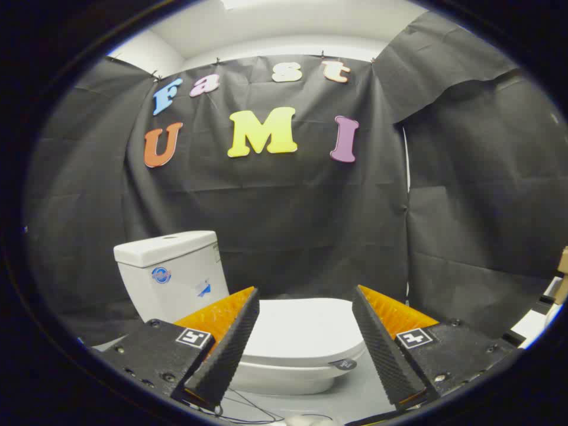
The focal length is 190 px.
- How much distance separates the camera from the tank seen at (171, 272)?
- It's 37.7 cm away.
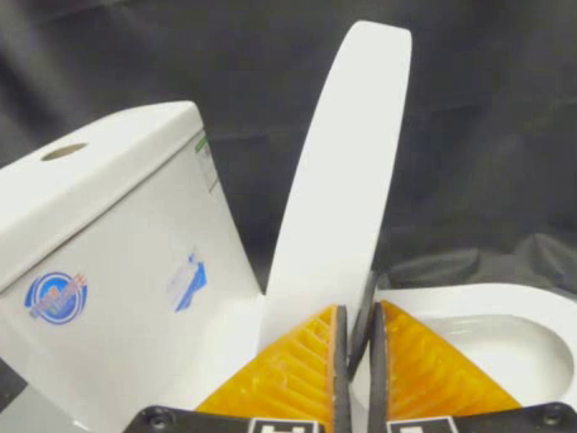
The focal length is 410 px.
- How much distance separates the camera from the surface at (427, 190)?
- It's 101.8 cm away.
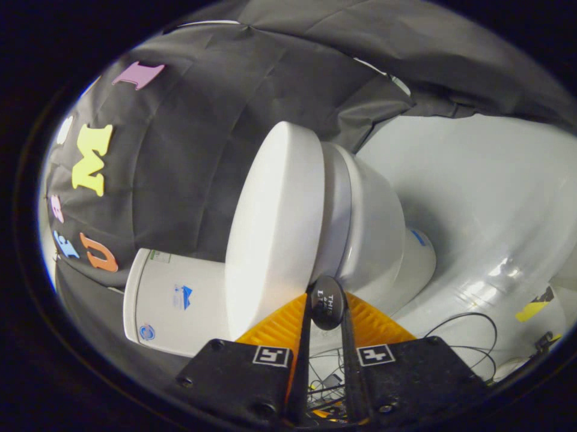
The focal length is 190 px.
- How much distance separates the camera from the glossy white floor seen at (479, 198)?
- It's 32.4 cm away.
